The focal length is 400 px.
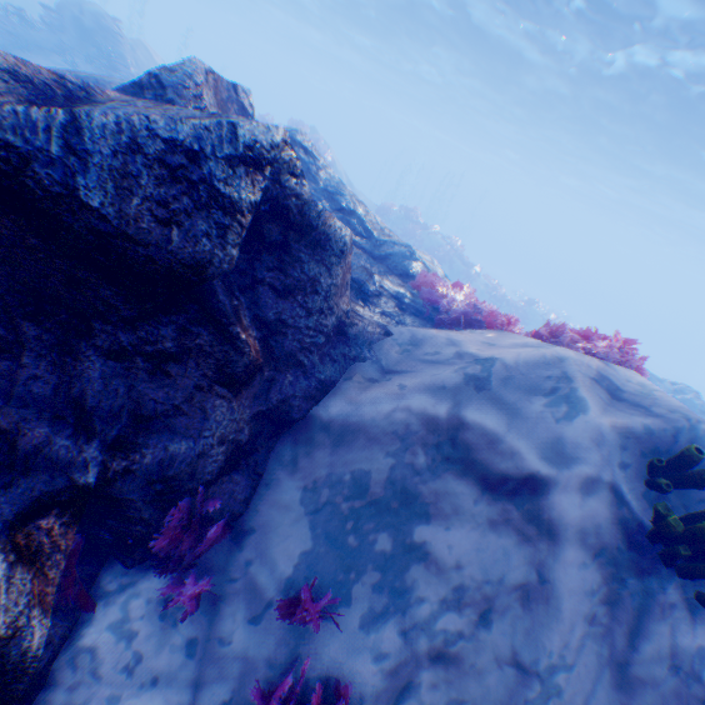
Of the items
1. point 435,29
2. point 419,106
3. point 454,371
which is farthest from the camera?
point 419,106

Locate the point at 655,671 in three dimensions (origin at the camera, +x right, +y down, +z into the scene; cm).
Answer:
(241, 254, 307)

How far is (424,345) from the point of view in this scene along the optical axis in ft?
17.0

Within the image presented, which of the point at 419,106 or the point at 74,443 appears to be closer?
the point at 74,443

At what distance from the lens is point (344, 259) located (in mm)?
4345

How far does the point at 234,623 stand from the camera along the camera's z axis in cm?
331

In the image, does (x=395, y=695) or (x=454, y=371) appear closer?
(x=395, y=695)

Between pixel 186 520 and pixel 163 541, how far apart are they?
0.23 metres

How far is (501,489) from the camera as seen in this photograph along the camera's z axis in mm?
3714

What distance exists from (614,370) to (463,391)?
1.95 metres

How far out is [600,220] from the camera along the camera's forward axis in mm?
60608

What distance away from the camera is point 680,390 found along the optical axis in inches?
537

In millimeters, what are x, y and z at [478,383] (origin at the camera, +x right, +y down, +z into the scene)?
(1367, 344, 4325)

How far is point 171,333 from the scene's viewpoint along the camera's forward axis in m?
3.16

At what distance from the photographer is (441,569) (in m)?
3.42

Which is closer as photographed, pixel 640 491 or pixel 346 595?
pixel 346 595

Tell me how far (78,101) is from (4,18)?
66.7ft

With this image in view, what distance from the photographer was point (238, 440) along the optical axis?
3.69 metres

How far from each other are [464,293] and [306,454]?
381 cm

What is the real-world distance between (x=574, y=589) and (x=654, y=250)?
7587cm

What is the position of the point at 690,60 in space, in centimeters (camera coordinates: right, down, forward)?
(1309, -1125, 1581)

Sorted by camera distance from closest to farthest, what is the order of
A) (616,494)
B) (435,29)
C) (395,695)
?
(395,695) < (616,494) < (435,29)

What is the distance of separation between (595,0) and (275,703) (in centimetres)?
2220
